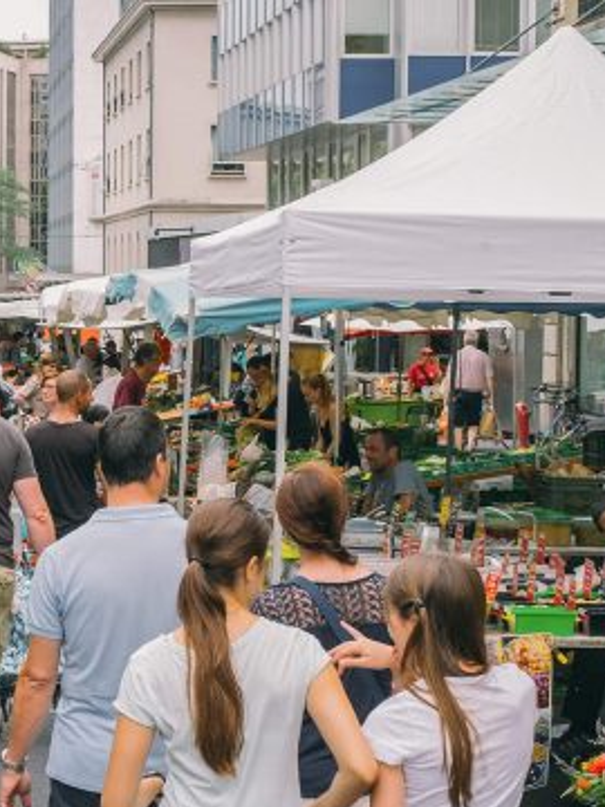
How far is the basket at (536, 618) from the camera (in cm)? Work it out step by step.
Opposite edges: (504, 618), (577, 621)
Actual span ≈ 30.8 cm
Span in pixels = √((577 − 504)² + (621 − 618)²) = 73 px
Focal length ≈ 1880 px
Distance from the camera = focal length × actual span / span in pixels = 1880 × 30.8 / 73 = 793.2 cm
